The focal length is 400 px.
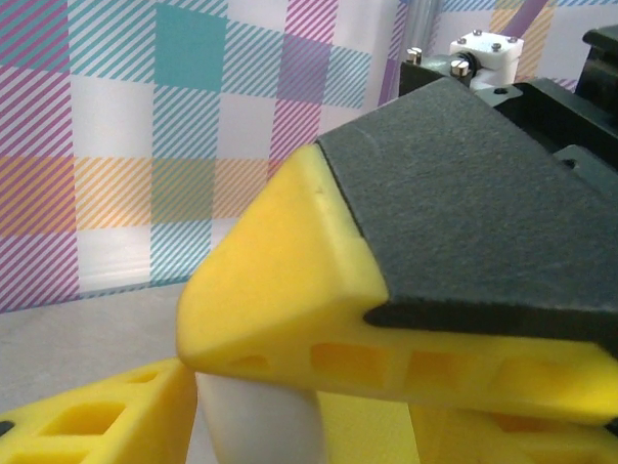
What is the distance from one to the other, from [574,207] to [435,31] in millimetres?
730

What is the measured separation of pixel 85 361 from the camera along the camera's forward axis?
378 mm

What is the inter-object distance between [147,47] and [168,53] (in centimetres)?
2.4

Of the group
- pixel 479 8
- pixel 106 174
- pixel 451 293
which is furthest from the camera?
pixel 479 8

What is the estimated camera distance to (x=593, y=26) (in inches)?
19.97

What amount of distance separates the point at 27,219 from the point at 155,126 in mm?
176

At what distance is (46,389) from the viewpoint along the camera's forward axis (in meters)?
0.338

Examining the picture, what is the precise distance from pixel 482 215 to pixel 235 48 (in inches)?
21.00

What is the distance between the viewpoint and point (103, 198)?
1.553 feet

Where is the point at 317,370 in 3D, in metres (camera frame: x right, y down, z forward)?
(0.001, 0.020, 0.057)

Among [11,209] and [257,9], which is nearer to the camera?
[11,209]

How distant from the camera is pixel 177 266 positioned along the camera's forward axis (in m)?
0.567

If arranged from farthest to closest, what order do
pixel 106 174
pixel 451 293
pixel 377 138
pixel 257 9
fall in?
1. pixel 257 9
2. pixel 106 174
3. pixel 377 138
4. pixel 451 293

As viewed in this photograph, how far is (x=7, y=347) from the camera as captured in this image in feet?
1.238

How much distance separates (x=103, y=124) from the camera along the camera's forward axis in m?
0.447

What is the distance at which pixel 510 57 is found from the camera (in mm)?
136

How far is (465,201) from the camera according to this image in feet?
0.170

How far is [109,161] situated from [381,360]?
1.597ft

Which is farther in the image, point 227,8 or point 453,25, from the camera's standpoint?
point 453,25

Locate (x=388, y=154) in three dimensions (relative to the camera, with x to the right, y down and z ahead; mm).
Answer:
(12, -12, 61)

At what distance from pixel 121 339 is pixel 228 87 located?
13.22 inches

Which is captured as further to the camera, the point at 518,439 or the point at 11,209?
the point at 11,209

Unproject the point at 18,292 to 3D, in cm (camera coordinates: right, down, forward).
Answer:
(-33.2, 6.9, 44.8)
